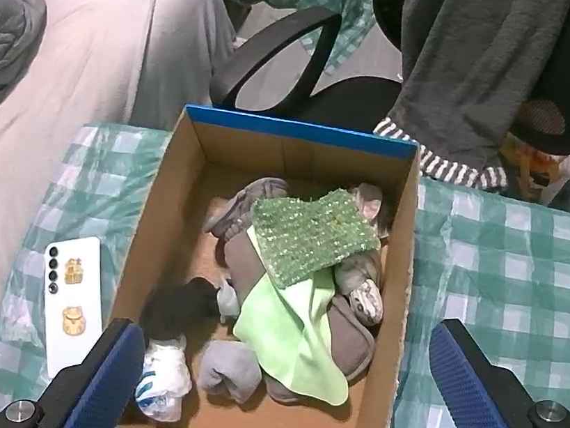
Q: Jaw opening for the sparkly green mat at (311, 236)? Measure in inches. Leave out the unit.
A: 2.8
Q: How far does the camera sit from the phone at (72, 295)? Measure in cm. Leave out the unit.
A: 42.8
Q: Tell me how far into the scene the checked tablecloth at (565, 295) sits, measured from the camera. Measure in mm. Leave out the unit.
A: 413
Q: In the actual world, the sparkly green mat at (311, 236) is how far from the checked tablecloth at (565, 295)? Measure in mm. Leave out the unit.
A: 315
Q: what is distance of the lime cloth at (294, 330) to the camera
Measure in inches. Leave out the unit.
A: 14.5
